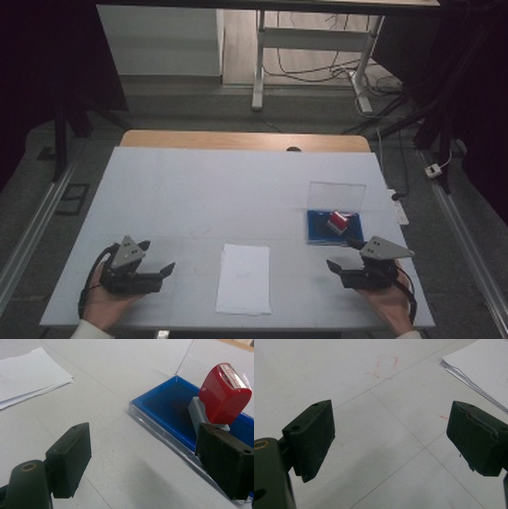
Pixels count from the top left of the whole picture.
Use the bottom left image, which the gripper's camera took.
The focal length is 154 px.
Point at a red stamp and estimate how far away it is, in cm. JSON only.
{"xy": [225, 393], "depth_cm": 11.4}
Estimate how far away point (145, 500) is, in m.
0.120
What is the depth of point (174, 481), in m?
0.132
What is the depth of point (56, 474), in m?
0.066
